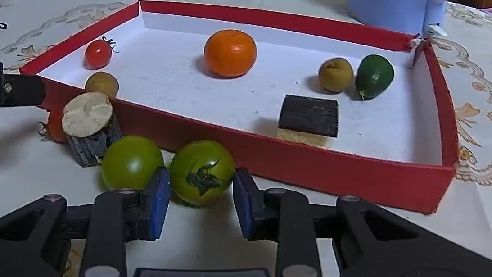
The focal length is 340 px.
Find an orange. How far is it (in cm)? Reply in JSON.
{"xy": [230, 54], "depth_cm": 27.2}
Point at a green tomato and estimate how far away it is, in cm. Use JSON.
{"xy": [201, 171], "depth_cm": 13.8}
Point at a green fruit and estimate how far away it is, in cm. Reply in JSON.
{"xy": [374, 76], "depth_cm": 23.9}
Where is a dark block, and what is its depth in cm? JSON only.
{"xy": [309, 115], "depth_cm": 18.5}
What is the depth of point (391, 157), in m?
0.192
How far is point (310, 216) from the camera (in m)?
0.079
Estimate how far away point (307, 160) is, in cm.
16.2
